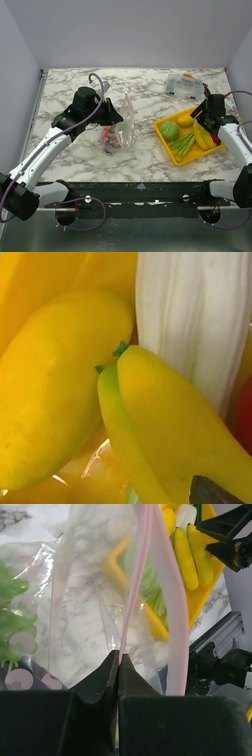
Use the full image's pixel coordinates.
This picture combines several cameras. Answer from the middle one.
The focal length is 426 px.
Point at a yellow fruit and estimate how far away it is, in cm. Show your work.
Pixel: (43, 382)
Edges: (14, 489), (84, 290)
Span in the image = √((84 - 14)² + (489 - 290)²) = 211 px
Actual span ≈ 10.9 cm
Depth = focal length · actual span / span in the image = 426 · 10.9 / 211 = 22.0 cm
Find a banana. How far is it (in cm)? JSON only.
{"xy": [189, 452], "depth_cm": 15.6}
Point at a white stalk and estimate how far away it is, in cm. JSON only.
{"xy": [200, 268], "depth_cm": 18.2}
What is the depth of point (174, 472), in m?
0.16
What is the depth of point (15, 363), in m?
0.21
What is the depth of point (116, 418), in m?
0.17
